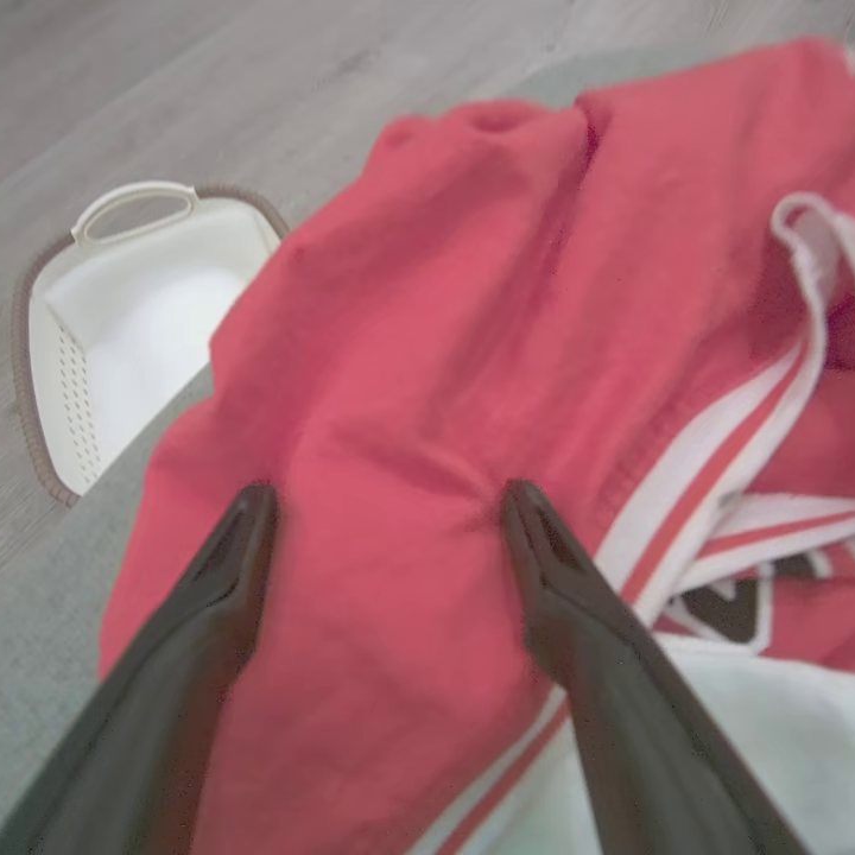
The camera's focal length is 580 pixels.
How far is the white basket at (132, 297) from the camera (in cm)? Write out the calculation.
Real size ~ 26.9 cm
Opposite edges: (20, 417), (236, 188)
Apparent size = sqrt((236 - 20)**2 + (417 - 188)**2) = 315 px
Depth = focal length * real size / apparent size = 580 * 26.9 / 315 = 49.5 cm
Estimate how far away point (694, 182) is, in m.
0.12
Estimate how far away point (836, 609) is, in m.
0.11
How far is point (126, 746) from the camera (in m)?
0.06
